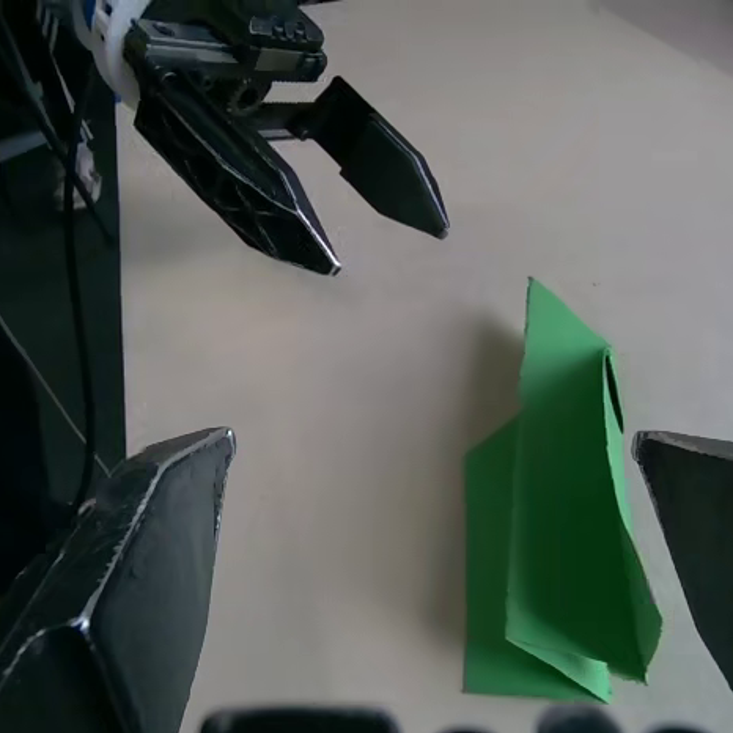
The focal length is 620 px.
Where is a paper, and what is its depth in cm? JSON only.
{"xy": [563, 617], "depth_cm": 14.9}
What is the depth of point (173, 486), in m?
0.077
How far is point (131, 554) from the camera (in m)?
0.064
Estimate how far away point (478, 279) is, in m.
0.269
